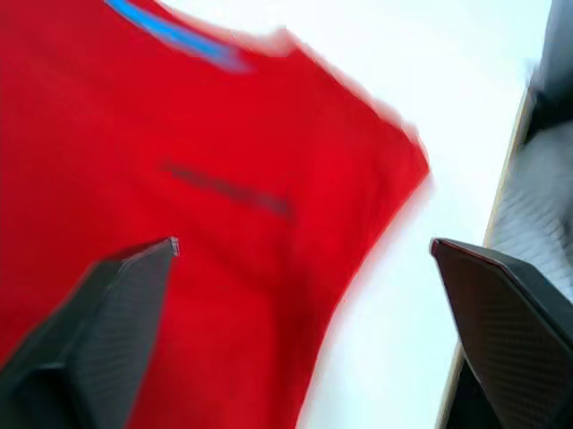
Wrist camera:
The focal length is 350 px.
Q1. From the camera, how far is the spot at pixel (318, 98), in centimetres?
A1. about 20.5 cm

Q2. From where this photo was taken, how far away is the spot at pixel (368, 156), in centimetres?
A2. about 19.2 cm

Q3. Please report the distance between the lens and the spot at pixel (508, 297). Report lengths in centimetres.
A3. about 6.8 cm

